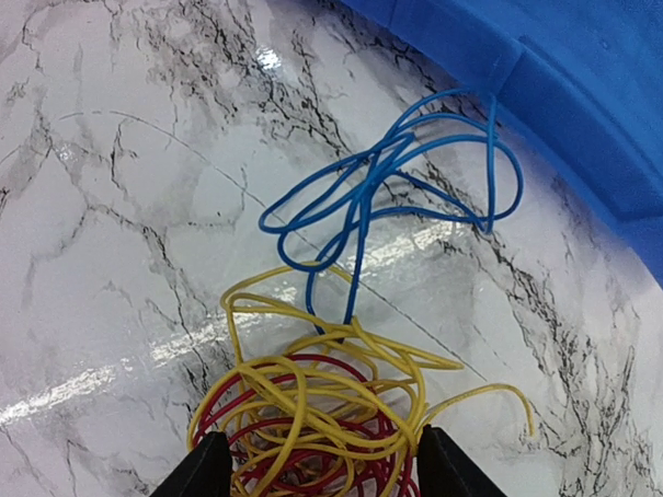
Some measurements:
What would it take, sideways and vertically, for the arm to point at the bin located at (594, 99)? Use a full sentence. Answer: Depth aside, aligning with the bin located at (594, 99) needs a move of 7.7cm right and 9.3cm up.
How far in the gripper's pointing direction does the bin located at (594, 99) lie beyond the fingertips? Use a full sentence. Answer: In the gripper's forward direction, the gap from the tips to the bin located at (594, 99) measures 3.2cm.
